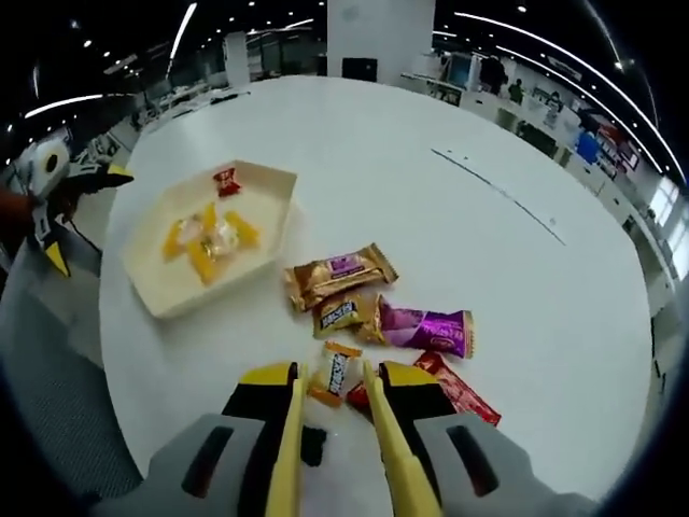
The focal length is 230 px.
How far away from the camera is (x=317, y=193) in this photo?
265mm

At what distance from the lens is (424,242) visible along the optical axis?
218mm

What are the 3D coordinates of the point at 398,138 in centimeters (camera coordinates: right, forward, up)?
(11.4, 38.9, 24.3)

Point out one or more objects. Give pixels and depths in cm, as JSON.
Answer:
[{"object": "broad white bench", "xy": [452, 129], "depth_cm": 46.5}, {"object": "gold bar", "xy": [340, 274], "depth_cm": 17.1}, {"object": "pale hexagonal tray", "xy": [162, 297], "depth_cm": 16.8}]

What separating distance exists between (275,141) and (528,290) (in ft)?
1.506

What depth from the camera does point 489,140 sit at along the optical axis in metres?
0.459

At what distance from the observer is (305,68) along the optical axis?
394.3 centimetres

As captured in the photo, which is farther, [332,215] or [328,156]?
[328,156]

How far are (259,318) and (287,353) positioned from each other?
3.8cm

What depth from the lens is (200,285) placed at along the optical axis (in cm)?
17.8

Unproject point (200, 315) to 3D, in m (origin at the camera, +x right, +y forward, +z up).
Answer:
(-0.122, 0.167, -0.046)

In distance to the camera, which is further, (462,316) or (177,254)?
(177,254)

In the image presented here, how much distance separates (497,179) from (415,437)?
0.423 metres

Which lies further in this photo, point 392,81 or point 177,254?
point 392,81

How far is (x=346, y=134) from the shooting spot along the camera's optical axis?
15.44 inches

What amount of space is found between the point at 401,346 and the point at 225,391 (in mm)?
133

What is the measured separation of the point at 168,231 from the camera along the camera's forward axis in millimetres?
222

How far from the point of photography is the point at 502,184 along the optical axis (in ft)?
1.002
